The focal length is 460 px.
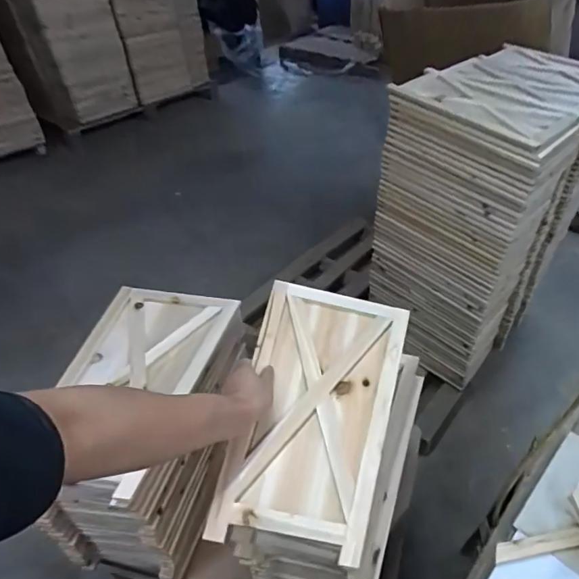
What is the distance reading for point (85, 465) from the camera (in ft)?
1.52

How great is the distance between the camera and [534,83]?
128.0 cm

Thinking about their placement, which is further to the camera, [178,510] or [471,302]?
[471,302]

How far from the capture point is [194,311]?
3.344 ft

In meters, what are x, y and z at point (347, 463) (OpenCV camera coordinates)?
(0.087, 0.259, 0.652)

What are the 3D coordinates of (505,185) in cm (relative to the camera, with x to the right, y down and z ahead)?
(52.2, -24.8, 107.9)

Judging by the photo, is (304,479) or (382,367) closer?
(304,479)

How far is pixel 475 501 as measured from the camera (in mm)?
1331

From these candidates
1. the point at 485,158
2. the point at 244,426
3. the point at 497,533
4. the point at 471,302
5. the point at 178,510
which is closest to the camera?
the point at 244,426

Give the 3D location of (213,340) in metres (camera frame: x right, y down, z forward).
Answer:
(-0.146, 0.108, 0.957)

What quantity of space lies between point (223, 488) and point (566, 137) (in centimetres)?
106.1

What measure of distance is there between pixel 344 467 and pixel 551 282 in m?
1.82

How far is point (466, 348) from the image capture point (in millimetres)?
1410

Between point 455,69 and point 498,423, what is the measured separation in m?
1.18

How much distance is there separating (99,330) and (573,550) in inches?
38.29

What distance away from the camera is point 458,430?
62.26 inches

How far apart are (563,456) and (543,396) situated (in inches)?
36.16

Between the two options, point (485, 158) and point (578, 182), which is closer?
point (485, 158)

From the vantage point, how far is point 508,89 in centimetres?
128.5

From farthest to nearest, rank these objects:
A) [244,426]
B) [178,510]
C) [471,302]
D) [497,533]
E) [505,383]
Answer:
1. [505,383]
2. [471,302]
3. [178,510]
4. [497,533]
5. [244,426]

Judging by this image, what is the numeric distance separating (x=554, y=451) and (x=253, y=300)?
138.5 cm

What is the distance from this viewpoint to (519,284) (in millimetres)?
1442

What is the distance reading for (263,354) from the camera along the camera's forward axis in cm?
76.4
